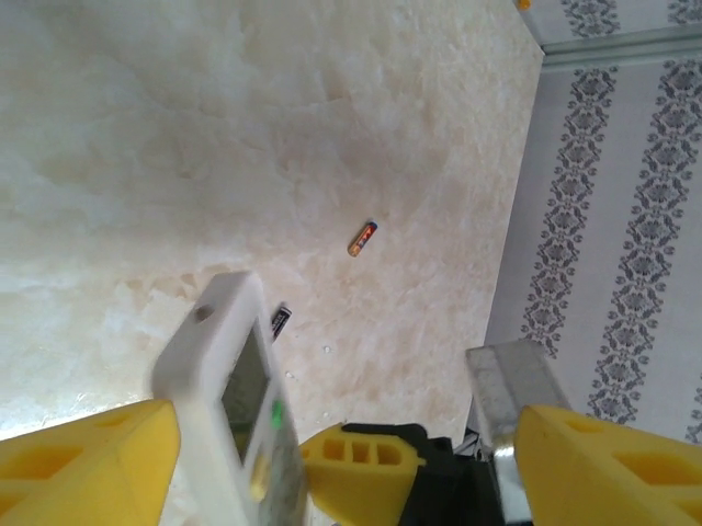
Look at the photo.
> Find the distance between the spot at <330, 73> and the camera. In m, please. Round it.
0.36 m
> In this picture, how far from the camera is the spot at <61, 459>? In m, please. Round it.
0.07 m
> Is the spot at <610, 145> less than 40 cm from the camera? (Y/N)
N
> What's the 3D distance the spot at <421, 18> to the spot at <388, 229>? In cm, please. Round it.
22 cm
